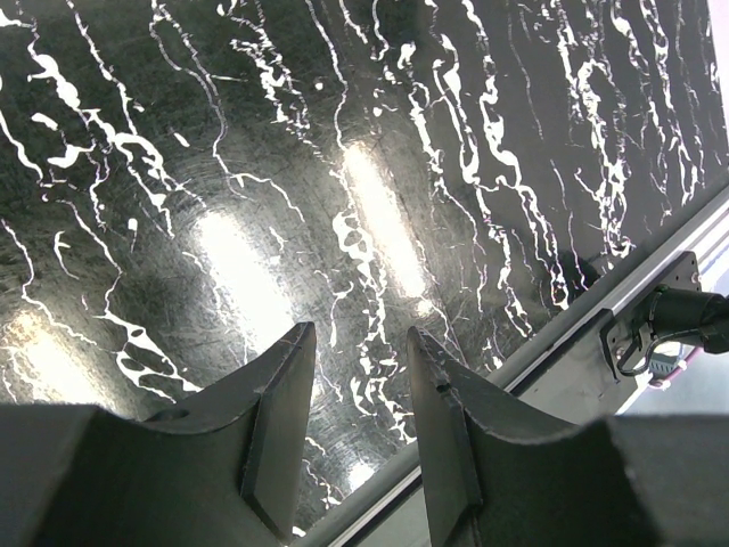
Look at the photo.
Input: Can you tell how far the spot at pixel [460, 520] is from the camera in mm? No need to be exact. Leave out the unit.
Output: 70
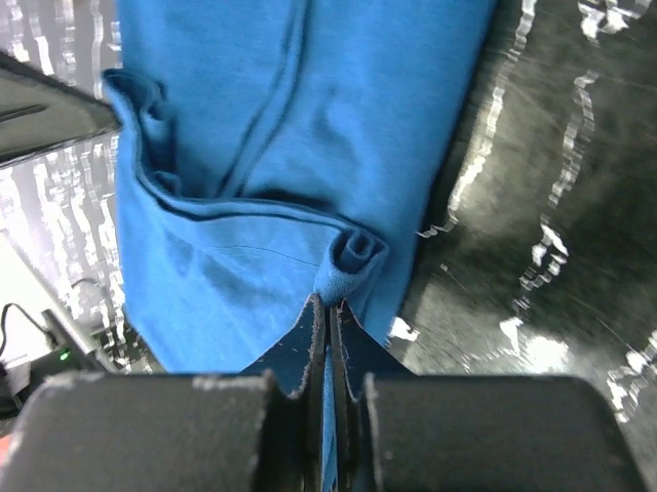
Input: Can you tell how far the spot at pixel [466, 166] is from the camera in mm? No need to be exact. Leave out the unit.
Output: 131
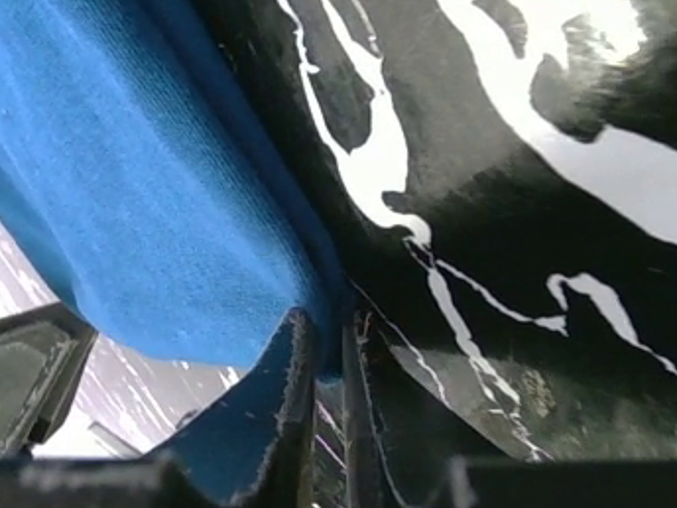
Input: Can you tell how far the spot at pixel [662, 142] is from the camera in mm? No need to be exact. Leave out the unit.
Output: 75
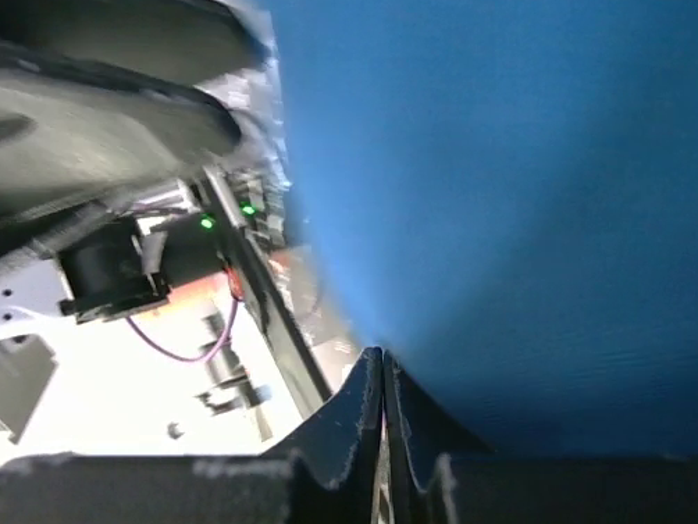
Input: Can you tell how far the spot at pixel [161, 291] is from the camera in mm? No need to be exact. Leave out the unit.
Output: 489
